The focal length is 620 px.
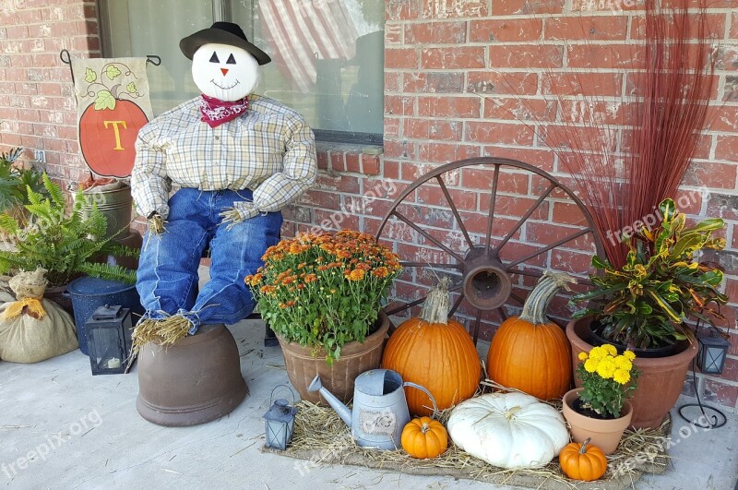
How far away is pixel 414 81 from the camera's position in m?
2.56

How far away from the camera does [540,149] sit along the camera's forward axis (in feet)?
7.64

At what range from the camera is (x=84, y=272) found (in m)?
2.95

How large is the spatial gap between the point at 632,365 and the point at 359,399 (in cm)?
85

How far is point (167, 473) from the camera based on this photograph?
6.40 ft

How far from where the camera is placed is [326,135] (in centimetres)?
307

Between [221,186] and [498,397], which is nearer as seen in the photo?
[498,397]

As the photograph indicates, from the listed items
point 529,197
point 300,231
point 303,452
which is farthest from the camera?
point 300,231

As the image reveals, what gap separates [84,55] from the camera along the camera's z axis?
3.70m

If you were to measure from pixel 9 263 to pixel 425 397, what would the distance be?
198cm

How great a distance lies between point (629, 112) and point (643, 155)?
7.9 inches

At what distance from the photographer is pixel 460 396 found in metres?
2.17

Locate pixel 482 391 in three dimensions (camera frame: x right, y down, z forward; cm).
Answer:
(41, 53, 226)

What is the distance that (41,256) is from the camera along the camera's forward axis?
2818mm

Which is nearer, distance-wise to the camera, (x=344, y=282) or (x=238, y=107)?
(x=344, y=282)

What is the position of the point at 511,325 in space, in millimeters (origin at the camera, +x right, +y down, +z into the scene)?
(506, 285, 2205)

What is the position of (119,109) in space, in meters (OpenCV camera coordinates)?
(-1.28, -0.69, 3.18)

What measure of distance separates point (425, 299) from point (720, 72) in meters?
1.20

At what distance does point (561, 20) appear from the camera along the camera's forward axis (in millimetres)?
2176

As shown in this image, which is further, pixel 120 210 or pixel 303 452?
pixel 120 210

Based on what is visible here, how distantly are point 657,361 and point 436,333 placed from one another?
2.28 feet

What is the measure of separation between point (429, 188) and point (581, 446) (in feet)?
3.93

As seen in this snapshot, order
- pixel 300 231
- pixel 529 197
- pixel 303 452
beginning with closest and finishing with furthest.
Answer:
pixel 303 452 < pixel 529 197 < pixel 300 231
